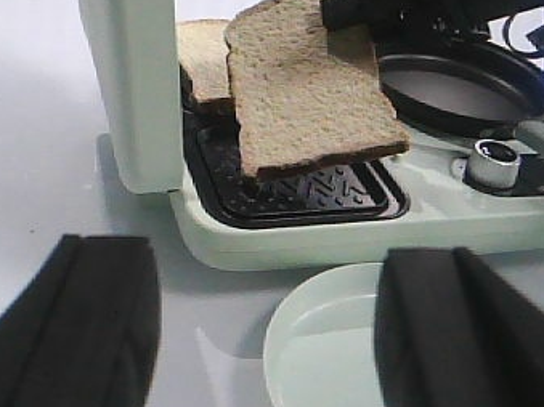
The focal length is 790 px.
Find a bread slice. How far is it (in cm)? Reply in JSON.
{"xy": [312, 104], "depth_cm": 48.4}
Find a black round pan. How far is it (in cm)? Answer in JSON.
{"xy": [466, 88], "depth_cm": 67.1}
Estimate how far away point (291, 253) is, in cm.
46.4
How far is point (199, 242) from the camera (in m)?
0.450
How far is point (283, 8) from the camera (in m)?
0.533
